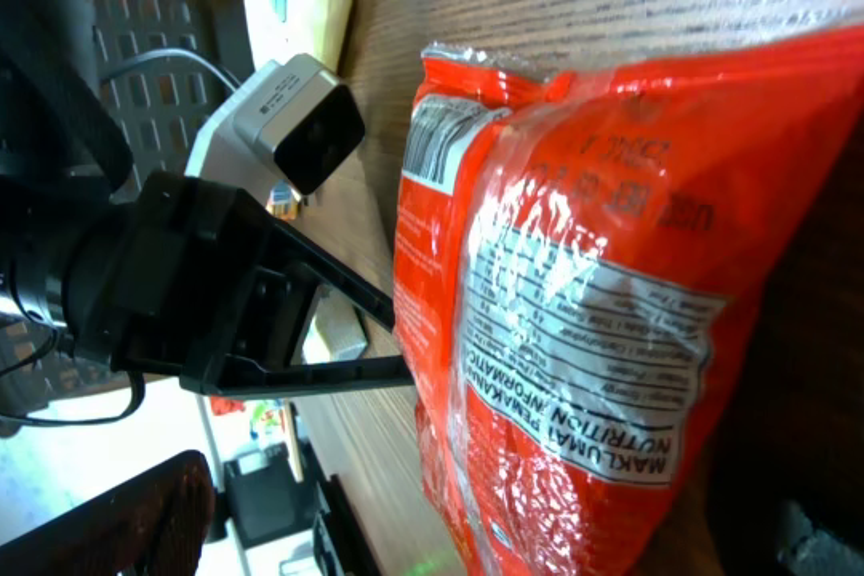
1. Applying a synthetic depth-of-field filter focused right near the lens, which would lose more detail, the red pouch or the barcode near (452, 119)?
the barcode
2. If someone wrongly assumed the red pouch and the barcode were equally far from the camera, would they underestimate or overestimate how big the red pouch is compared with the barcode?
overestimate
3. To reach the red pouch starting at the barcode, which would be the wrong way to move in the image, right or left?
left
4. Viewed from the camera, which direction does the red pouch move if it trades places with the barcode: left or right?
left
